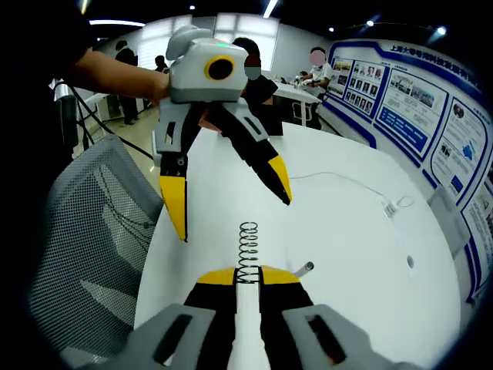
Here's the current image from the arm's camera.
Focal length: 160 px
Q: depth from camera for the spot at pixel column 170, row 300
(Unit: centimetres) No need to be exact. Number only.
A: 16
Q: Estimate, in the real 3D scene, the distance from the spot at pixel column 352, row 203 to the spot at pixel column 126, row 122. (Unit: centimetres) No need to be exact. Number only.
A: 343
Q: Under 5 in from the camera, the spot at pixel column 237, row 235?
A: Nope
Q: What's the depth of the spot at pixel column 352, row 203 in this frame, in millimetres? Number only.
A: 362
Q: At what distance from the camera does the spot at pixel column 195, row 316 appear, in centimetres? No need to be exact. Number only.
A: 5
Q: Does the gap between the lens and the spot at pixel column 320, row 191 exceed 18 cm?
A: Yep
